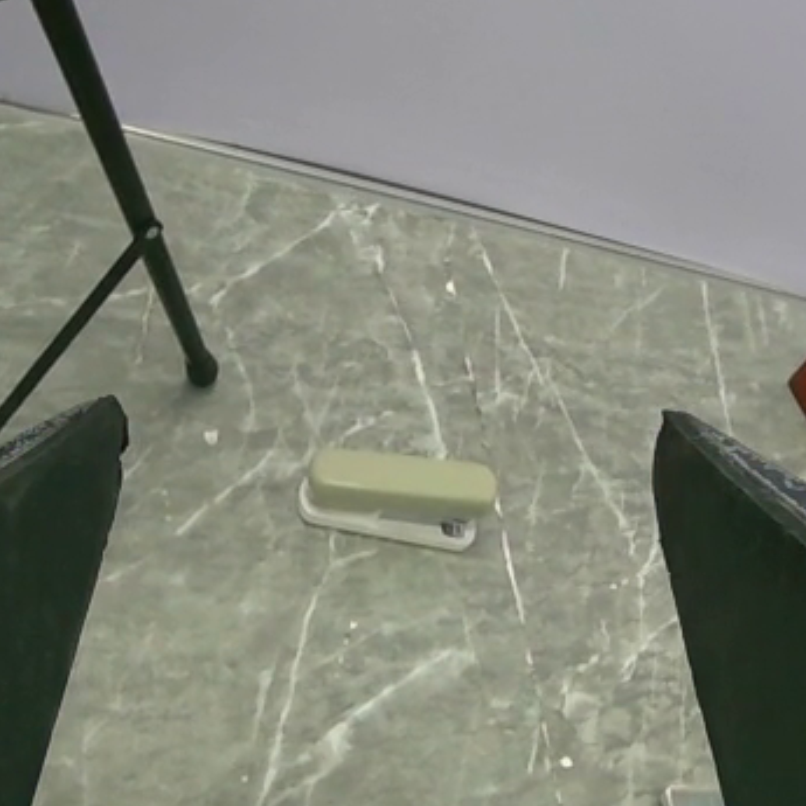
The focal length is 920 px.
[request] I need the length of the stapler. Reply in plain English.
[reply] At full length, the stapler measures close to 0.10 m.
